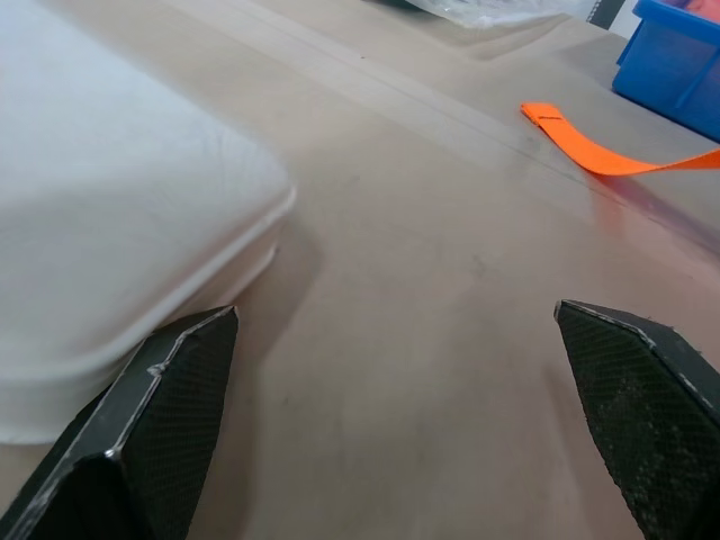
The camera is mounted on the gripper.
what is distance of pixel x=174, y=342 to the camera 7.0cm
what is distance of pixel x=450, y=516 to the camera 8.8cm
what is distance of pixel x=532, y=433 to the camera 10.3cm
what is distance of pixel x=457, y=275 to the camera 13.8cm
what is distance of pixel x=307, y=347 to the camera 10.9cm
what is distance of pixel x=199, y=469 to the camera 7.2cm
